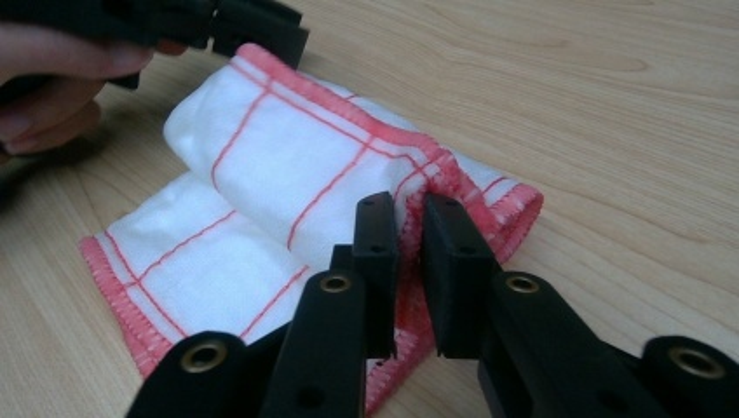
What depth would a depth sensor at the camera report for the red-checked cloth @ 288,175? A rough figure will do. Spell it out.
five inches
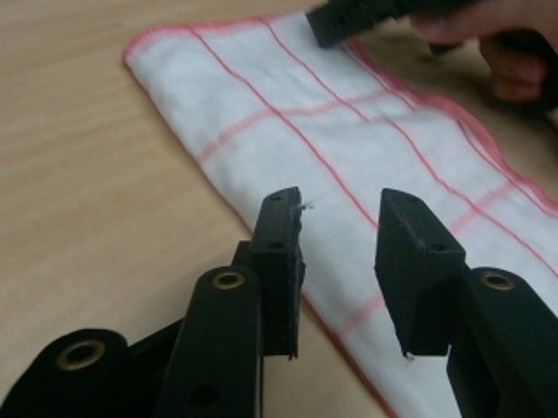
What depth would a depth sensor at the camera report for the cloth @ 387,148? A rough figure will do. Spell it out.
seven inches
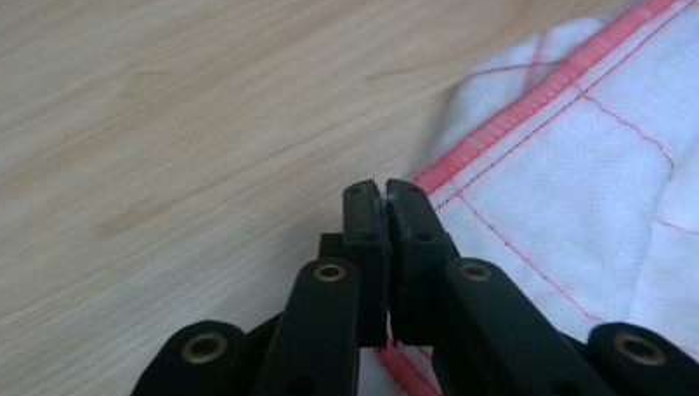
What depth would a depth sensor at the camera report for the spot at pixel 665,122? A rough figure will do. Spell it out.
five inches
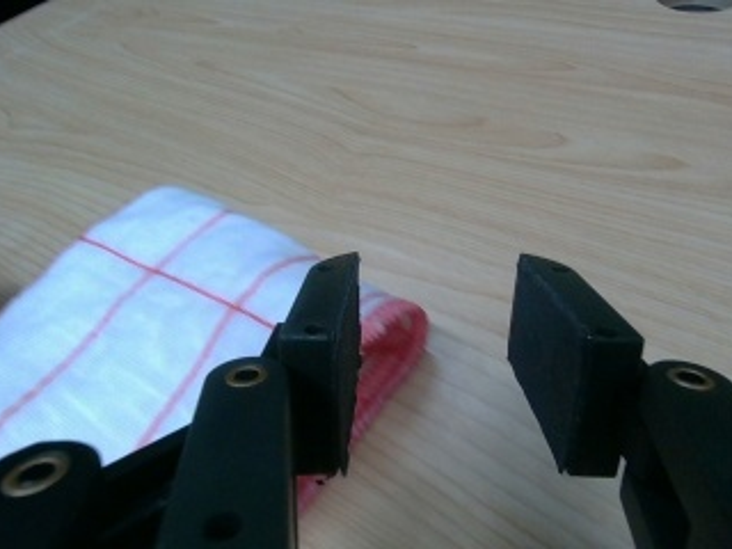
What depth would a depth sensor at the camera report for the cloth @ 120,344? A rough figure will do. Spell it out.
seven inches
